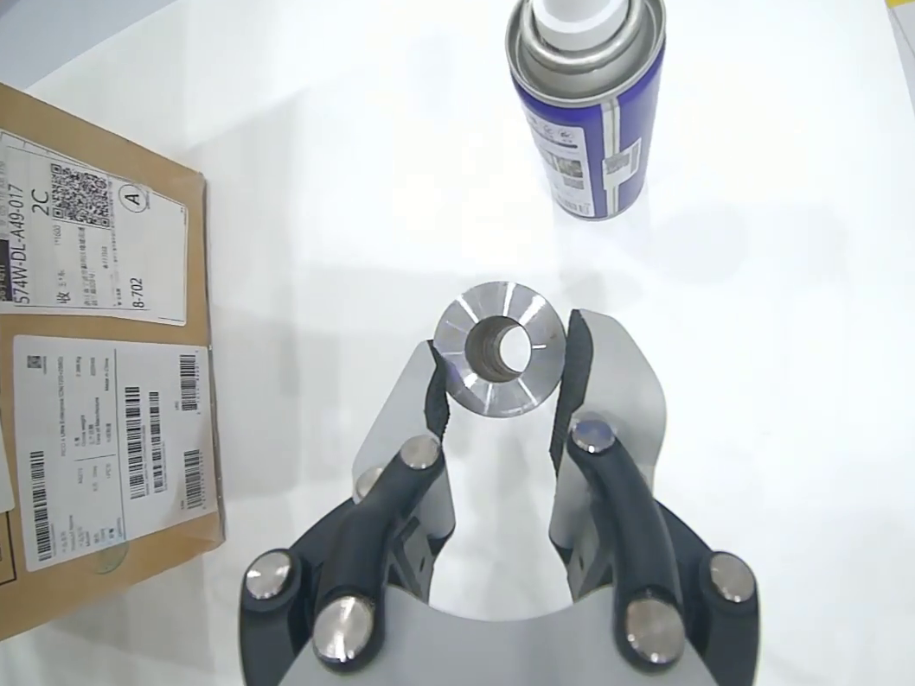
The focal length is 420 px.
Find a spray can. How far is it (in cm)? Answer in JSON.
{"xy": [591, 130], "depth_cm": 12.2}
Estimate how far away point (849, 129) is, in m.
0.176
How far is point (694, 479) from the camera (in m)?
0.186
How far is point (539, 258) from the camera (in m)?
0.209
